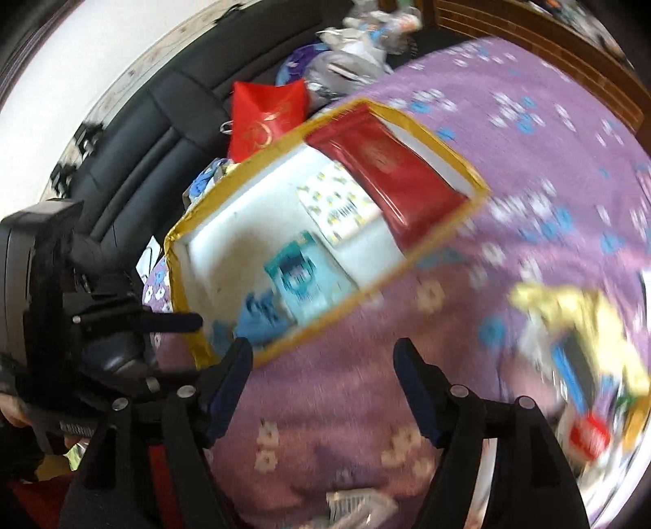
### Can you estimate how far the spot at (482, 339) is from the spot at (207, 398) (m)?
0.202

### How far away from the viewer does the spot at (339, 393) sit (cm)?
20.0

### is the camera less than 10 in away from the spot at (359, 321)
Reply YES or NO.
YES

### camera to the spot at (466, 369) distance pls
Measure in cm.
17.2

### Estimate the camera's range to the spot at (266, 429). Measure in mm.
205

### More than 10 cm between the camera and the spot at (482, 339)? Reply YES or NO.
YES

